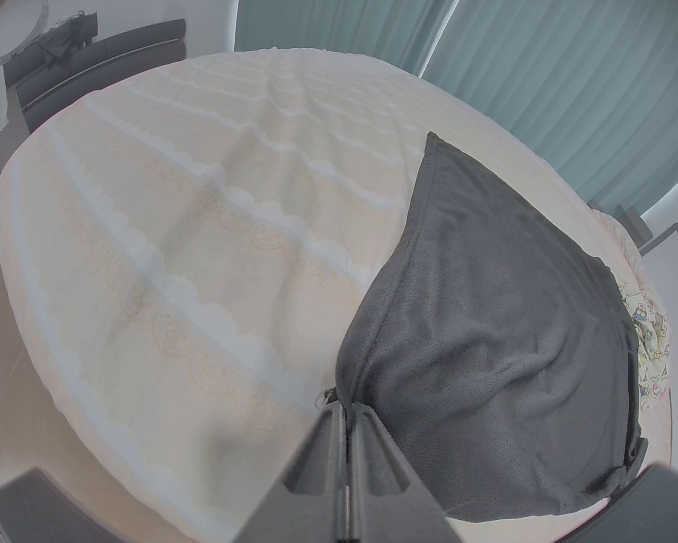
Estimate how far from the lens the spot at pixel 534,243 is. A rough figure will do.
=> roughly 9 inches
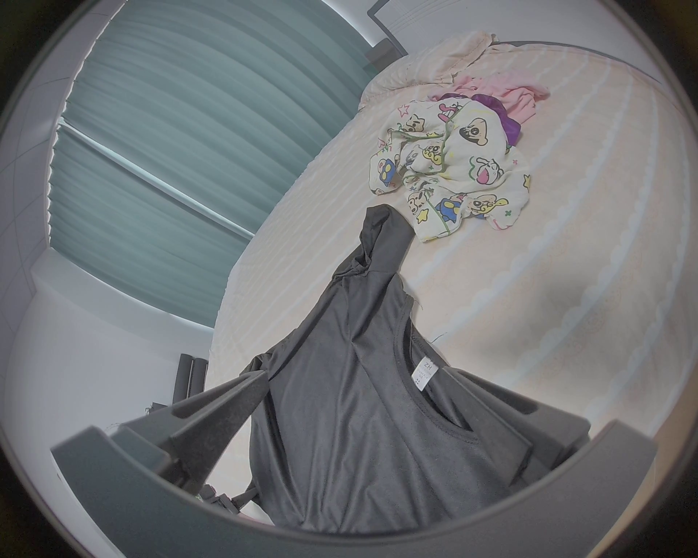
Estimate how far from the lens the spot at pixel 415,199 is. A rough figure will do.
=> roughly 11 inches
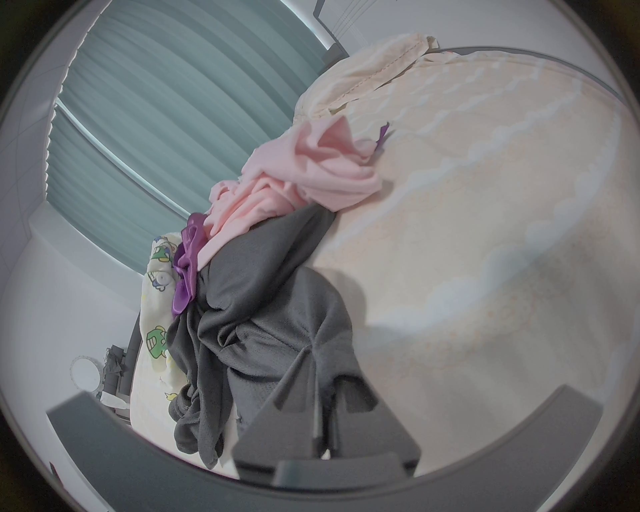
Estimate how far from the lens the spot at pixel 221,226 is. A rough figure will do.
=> roughly 6 inches
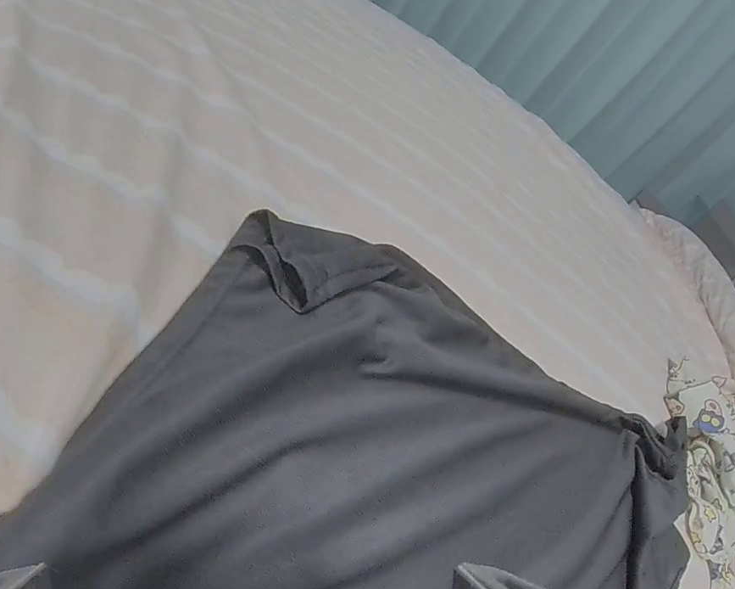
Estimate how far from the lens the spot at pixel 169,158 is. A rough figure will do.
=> roughly 11 inches
